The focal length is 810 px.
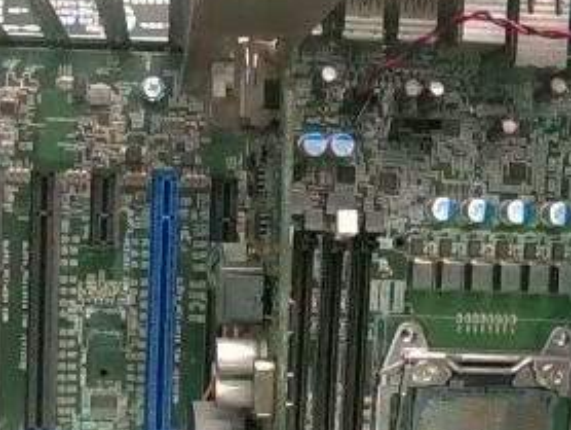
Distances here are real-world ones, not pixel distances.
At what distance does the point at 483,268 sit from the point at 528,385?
0.05 m

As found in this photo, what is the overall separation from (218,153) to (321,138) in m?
0.04

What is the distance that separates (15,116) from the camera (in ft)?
0.89

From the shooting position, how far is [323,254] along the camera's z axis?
0.28 metres

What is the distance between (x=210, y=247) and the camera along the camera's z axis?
27.9 centimetres

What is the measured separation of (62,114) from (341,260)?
10.9 centimetres

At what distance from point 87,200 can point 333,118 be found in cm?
9.0

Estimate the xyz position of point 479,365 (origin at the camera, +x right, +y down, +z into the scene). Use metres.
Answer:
(0.068, 0.053, 0.293)

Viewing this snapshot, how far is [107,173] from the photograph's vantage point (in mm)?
268

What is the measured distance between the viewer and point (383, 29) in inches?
10.85

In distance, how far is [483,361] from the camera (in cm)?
29.3

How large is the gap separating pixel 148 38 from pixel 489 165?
0.416 ft

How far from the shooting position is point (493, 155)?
29.7 centimetres

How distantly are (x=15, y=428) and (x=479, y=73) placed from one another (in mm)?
205

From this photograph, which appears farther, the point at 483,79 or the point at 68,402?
the point at 483,79

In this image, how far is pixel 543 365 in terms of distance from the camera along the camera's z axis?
29.6 centimetres

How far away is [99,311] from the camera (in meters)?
0.28

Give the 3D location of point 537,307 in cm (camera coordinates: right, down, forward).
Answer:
(8.9, 3.3, 29.9)

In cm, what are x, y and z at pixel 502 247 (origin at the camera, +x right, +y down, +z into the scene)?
(7.6, 1.2, 29.6)

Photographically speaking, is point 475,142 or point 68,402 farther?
point 475,142

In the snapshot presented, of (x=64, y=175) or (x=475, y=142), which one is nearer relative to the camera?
(x=64, y=175)
